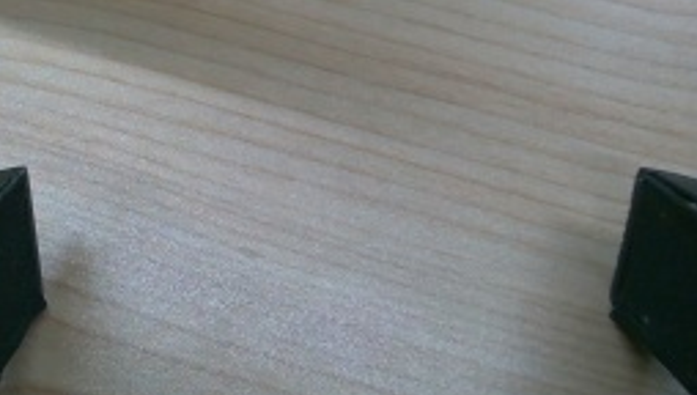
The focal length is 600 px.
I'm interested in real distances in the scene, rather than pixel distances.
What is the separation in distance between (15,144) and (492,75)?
0.091 metres

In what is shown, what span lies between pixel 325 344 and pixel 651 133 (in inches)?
2.84

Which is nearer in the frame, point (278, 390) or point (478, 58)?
point (278, 390)

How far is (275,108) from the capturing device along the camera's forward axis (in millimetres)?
110

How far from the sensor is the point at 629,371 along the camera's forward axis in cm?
9.9

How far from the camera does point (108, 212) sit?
0.099 metres

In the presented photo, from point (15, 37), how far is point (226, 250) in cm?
6.3

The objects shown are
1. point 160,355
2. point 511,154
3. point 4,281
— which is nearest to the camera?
point 4,281

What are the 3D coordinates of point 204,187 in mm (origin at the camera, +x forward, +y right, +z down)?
(102, -25, -2)

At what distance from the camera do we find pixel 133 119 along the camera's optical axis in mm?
106

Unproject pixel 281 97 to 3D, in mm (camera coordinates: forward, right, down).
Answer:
(111, -13, -19)

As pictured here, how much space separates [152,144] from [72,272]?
2.6cm

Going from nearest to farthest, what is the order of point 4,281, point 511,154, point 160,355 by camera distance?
point 4,281 < point 160,355 < point 511,154

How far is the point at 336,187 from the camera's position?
10.5 centimetres

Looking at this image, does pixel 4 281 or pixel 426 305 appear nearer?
pixel 4 281

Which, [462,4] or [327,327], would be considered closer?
[327,327]

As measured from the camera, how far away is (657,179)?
8.2 cm

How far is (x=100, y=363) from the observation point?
3.52 inches

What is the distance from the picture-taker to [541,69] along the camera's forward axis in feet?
0.393

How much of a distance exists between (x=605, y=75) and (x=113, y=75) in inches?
3.74

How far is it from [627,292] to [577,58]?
4.8cm

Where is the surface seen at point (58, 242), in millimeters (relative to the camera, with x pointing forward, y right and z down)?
(95, -49, 8)

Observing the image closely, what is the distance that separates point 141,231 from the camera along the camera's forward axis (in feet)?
0.321
